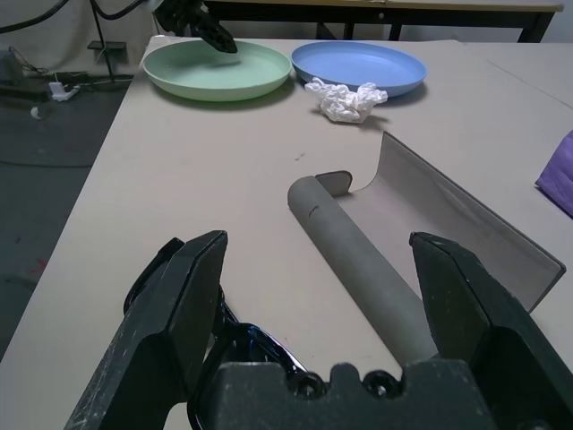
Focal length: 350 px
[request] What's the range from the camera to the spot at pixel (90, 172)?
[reply] 29.5 cm
[request] What's the range from the camera to the spot at pixel (406, 16)?
[reply] 107.2 cm
[request] What's the range from the camera to the spot at pixel (26, 328)?
[reply] 18.6 cm
[request] What's the range from the camera to the spot at pixel (96, 135)?
[reply] 188.3 cm
